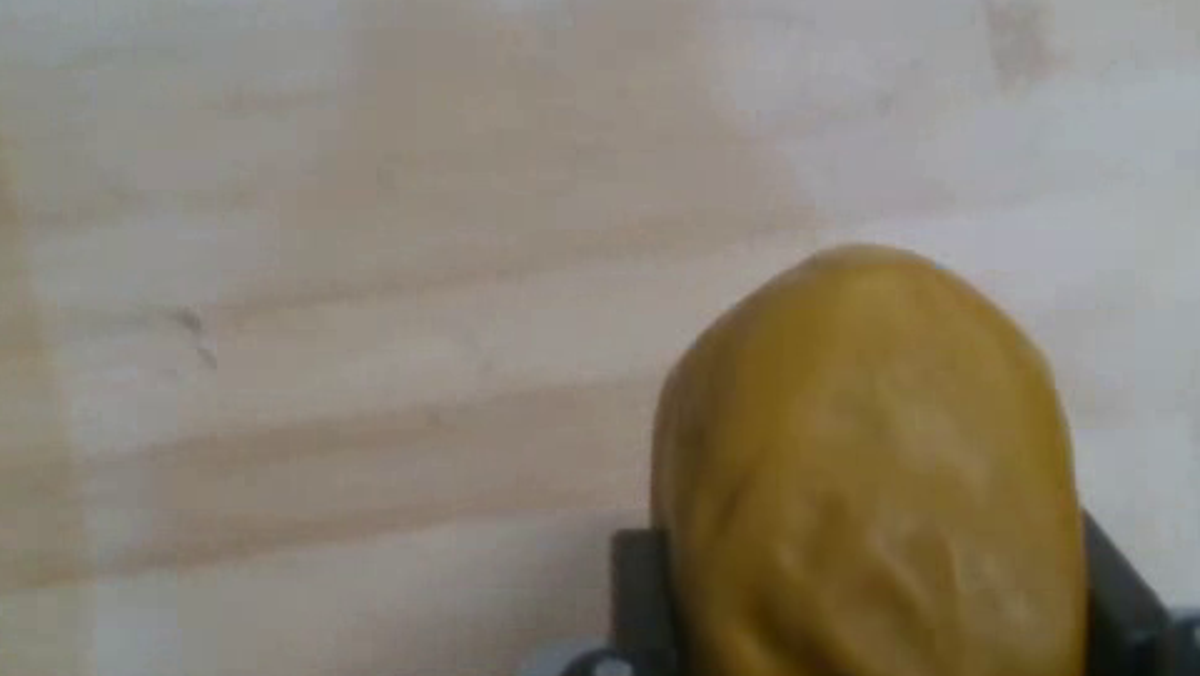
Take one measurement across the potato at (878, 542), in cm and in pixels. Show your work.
Actual size ≈ 4.4 cm
Edge pixels: (668, 552), (1087, 534)
Size in pixels = √((1087 − 668)² + (552 − 534)²) = 419 px
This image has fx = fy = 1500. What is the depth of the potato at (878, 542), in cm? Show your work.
Depth = focal length × actual size / size in pixels = 1500 × 4.4 / 419 = 15.8 cm
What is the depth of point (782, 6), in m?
0.32
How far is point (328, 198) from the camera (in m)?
0.31
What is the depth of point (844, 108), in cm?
31.3
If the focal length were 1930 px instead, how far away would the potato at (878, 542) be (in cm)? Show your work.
Depth = focal length × actual size / size in pixels = 1930 × 4.4 / 419 = 20.3 cm
